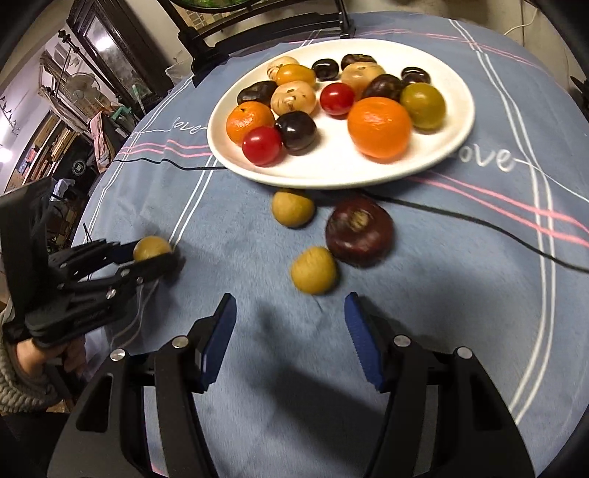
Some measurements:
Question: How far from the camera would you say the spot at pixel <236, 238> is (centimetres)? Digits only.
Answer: 17.4

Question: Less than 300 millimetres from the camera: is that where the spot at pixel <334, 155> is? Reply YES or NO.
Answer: YES

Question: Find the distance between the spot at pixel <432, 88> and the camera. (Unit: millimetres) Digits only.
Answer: 117

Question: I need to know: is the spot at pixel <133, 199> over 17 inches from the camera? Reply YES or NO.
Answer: NO

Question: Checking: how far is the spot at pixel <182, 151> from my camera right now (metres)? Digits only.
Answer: 0.263

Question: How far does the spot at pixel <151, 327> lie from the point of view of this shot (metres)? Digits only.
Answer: 0.165

